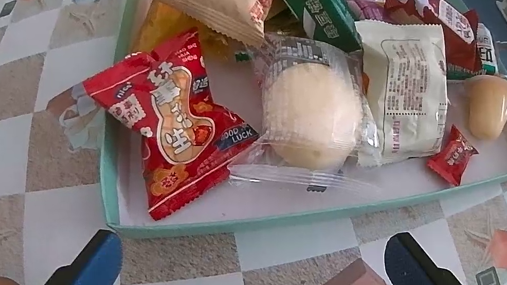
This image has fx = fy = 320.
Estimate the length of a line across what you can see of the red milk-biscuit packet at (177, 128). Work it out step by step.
True span ~ 8.3 cm
Edges: (134, 53), (211, 187)
Span in pixels = sqrt((211 - 134)**2 + (187 - 53)**2) = 155 px
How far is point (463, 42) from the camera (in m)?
0.173
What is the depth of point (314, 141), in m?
0.151
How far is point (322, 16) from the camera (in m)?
0.174
